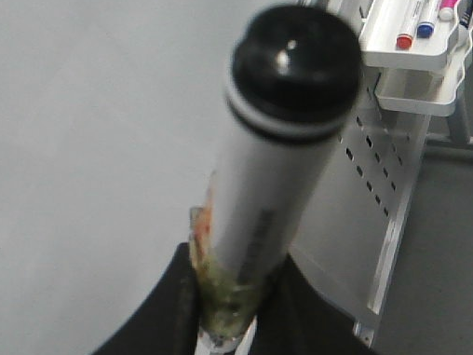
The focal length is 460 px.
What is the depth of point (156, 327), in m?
0.076
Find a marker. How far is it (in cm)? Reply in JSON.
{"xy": [407, 30], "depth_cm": 46.6}
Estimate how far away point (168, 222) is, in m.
0.270
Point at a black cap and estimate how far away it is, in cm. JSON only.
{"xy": [295, 72], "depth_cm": 4.9}
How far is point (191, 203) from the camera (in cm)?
28.4
